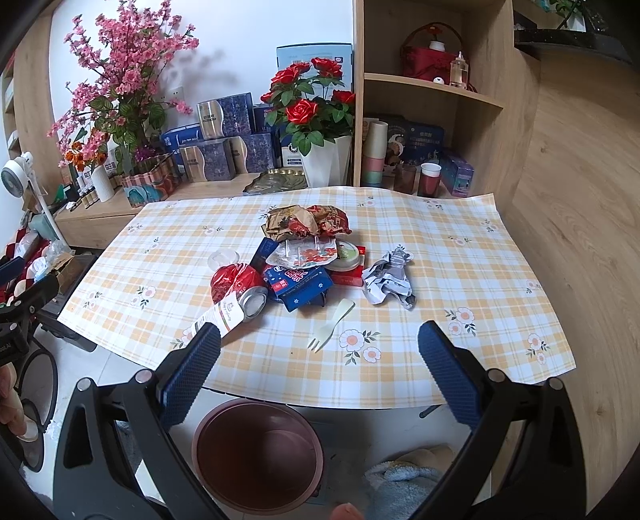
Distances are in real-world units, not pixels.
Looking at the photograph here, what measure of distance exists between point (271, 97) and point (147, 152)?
2.518 feet

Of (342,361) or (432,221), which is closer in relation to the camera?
(342,361)

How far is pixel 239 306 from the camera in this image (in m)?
0.354

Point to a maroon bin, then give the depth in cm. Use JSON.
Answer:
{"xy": [258, 454], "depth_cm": 49.5}

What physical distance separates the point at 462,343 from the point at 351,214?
1.357 ft

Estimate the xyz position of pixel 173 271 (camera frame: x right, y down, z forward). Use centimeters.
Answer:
(-33.2, 3.3, 48.4)

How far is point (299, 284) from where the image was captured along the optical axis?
35.6cm

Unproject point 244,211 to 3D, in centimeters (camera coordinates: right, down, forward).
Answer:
(-21.2, -12.7, 65.9)

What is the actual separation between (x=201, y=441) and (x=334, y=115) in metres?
0.827

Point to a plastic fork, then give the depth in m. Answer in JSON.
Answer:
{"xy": [332, 324], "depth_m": 0.388}

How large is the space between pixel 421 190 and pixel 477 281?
1.306 feet

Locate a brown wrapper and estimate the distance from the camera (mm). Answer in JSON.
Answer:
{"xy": [306, 220], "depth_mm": 408}

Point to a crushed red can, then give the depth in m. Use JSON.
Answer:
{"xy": [236, 280], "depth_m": 0.405}

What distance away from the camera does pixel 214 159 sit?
2.762ft

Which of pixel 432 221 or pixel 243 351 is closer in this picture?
pixel 243 351

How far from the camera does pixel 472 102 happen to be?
1.994 feet

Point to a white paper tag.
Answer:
(218,320)

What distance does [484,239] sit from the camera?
549mm

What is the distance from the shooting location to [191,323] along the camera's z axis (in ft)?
1.263

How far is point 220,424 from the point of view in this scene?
0.413 metres

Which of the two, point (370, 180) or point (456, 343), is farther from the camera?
point (370, 180)

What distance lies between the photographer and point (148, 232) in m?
0.610

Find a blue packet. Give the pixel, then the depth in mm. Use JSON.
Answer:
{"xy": [300, 282], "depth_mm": 354}
